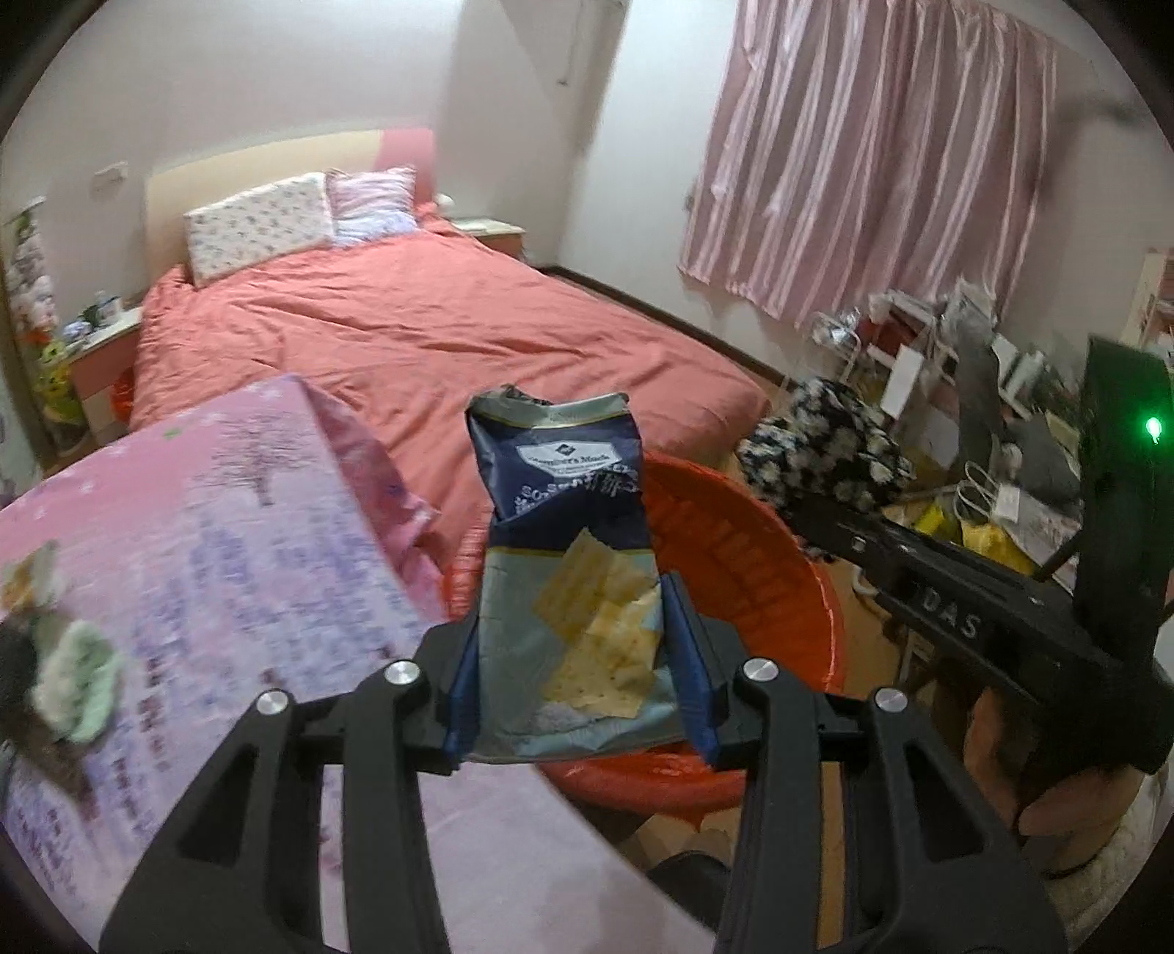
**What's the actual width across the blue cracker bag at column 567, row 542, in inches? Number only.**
1.7

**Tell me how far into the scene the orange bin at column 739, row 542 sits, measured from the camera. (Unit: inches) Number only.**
15.1

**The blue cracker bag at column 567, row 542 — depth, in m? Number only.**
0.109

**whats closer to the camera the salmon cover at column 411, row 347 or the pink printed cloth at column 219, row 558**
pink printed cloth

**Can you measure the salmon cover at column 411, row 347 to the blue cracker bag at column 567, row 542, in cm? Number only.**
105.1

